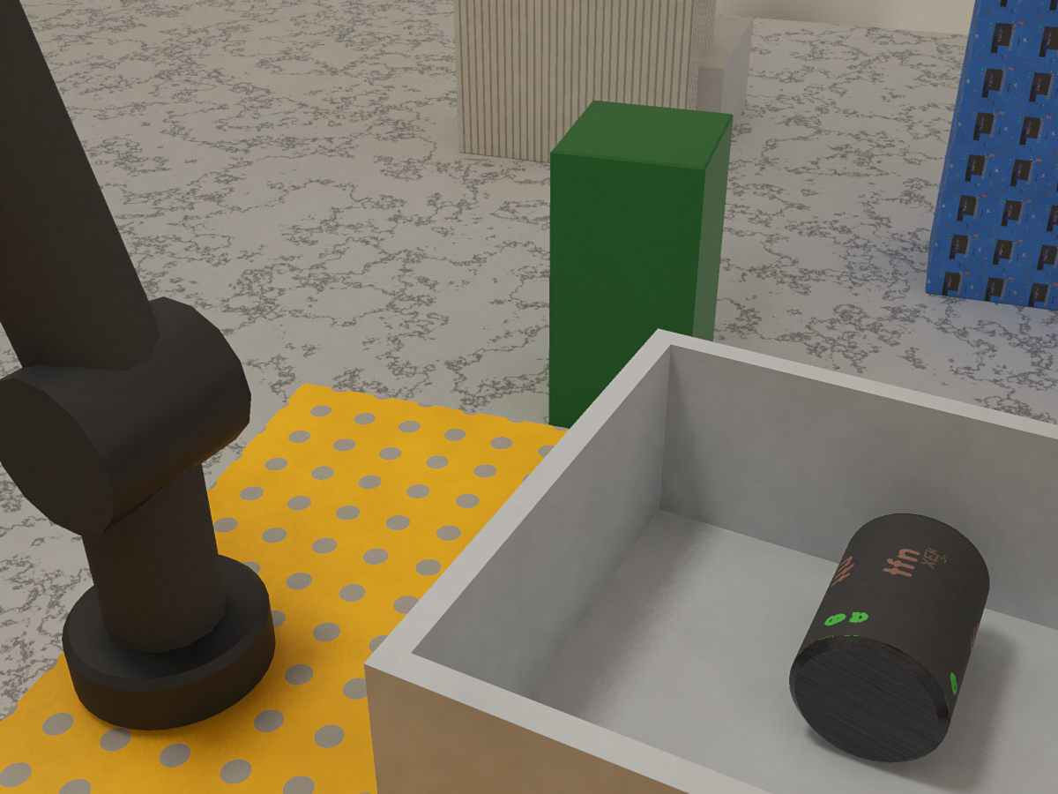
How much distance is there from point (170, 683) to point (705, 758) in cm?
26.0

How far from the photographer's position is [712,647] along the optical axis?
2.112 feet

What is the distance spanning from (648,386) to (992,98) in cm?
216.1

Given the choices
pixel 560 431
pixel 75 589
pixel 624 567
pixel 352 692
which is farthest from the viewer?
pixel 75 589

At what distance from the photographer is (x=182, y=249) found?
9.882ft

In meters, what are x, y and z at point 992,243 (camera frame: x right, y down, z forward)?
(1.029, -0.340, 2.687)

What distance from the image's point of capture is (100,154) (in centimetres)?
355.3

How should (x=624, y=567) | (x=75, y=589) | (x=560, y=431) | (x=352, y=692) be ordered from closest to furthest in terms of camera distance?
(x=352, y=692) < (x=624, y=567) < (x=560, y=431) < (x=75, y=589)

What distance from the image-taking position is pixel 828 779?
570 millimetres

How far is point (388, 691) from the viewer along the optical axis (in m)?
0.474

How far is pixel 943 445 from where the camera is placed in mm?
632

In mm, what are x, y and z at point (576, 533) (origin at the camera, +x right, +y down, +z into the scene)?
(24, 70, 618)

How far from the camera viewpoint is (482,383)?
2474 millimetres

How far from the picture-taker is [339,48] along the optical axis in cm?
443.5

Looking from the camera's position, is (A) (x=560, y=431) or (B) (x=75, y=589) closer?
(A) (x=560, y=431)

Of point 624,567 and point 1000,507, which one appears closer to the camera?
point 1000,507

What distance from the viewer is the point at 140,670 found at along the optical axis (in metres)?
0.587

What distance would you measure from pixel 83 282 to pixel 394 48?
162.29 inches

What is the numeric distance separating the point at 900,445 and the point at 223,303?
7.617ft

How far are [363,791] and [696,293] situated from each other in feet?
5.297

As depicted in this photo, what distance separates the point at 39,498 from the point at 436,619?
7.75 inches

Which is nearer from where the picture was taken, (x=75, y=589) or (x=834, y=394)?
(x=834, y=394)

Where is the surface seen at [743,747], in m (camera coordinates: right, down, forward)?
(0.104, 0.170, 0.586)
